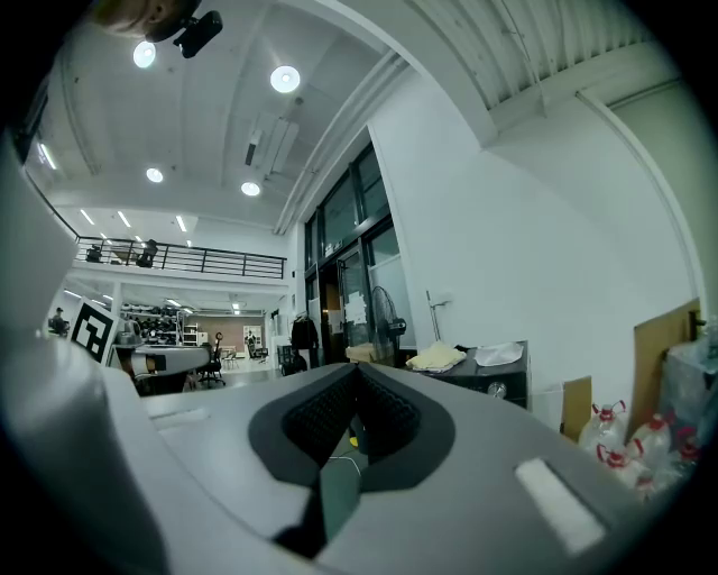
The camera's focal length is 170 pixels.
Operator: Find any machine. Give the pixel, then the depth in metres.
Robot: 493,382, 0.4 m
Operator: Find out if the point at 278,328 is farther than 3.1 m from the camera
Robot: Yes
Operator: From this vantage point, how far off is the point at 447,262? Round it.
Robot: 1.4 m
